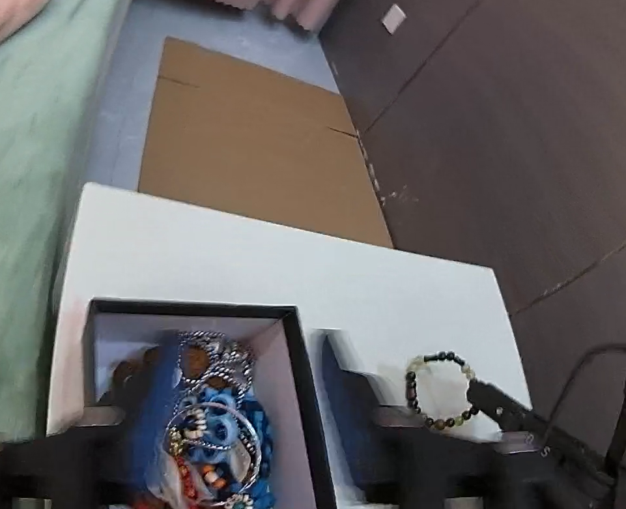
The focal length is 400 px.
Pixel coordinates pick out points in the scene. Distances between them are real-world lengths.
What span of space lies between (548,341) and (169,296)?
0.732 metres

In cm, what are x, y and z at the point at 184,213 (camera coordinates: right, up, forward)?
(-8.9, 2.8, 26.8)

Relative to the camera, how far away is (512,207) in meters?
0.802

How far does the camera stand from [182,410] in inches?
6.84

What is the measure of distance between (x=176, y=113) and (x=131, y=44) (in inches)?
12.69

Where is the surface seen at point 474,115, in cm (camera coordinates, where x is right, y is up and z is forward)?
(41.5, 33.7, 90.5)

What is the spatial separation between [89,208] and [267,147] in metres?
0.868

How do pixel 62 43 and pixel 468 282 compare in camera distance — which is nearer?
pixel 62 43

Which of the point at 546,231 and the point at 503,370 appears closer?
the point at 503,370

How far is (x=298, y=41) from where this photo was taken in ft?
4.989

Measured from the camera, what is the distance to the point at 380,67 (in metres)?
1.240

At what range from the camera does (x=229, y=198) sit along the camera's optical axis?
895 mm

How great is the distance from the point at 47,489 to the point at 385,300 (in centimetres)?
30.1

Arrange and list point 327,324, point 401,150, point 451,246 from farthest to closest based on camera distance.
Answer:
point 401,150
point 451,246
point 327,324

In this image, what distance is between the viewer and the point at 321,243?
0.327 m

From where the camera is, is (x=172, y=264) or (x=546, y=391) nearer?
(x=172, y=264)

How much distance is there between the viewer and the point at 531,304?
733mm

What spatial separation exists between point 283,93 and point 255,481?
123.6cm

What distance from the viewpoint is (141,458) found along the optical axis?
0.233 feet

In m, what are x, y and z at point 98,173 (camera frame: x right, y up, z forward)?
(-0.443, 0.169, 0.736)

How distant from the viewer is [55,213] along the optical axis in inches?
8.78

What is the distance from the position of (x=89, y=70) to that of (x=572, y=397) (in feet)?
2.908

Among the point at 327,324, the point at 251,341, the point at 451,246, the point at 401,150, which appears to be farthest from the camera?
the point at 401,150
